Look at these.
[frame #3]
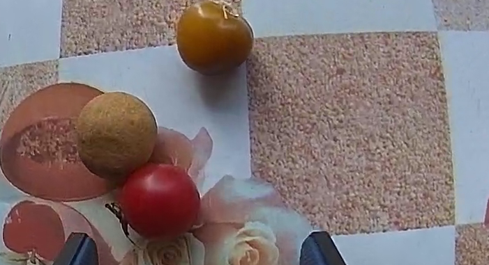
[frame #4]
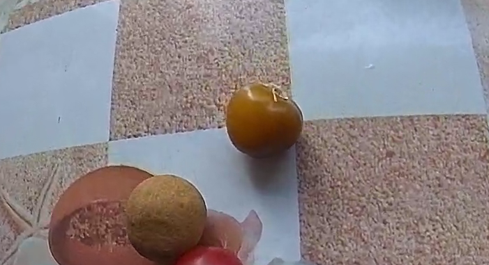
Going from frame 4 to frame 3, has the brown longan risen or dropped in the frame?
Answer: risen
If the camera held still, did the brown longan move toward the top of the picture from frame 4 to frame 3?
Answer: yes
